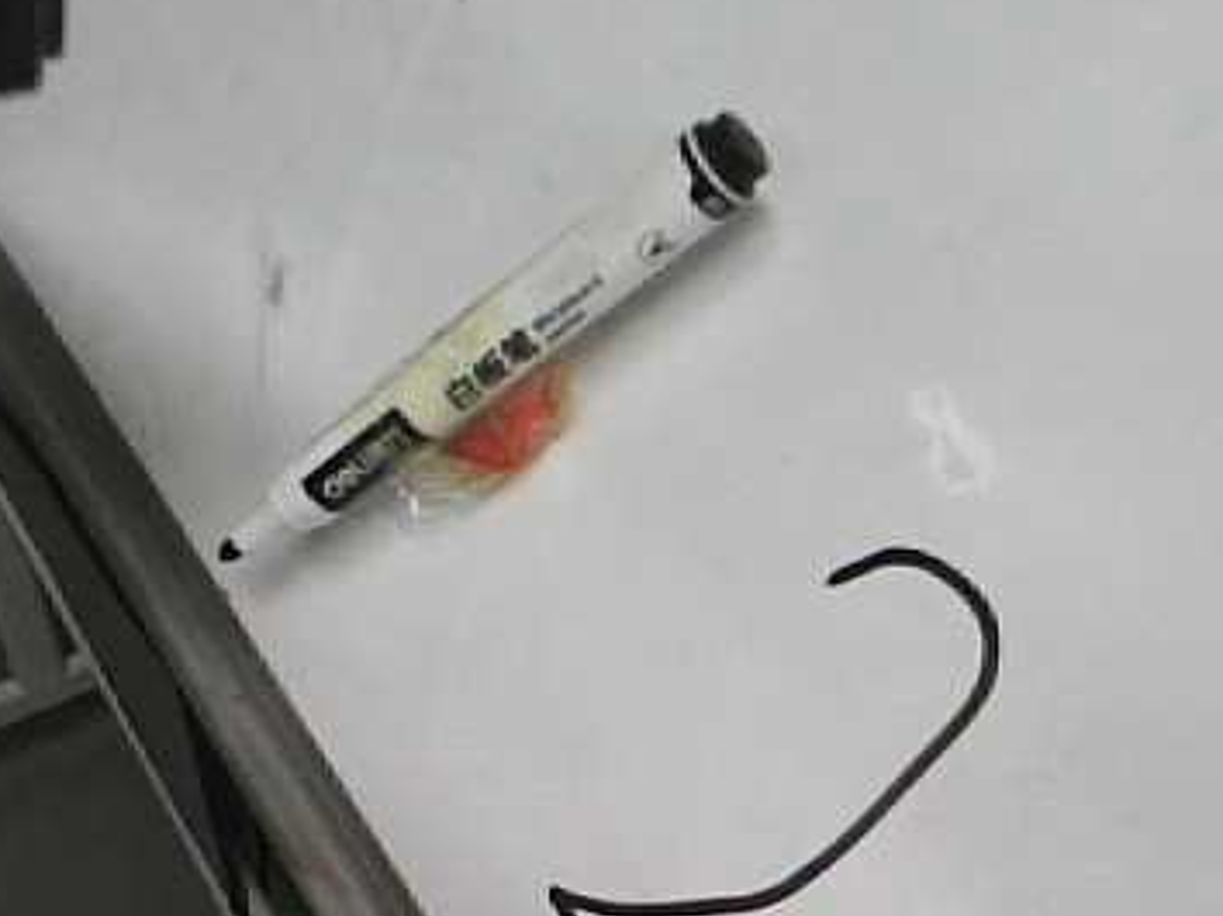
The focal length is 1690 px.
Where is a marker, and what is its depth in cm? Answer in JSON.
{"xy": [692, 188], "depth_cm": 27.8}
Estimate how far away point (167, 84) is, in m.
0.409
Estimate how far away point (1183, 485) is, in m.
0.246
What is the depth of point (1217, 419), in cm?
24.4
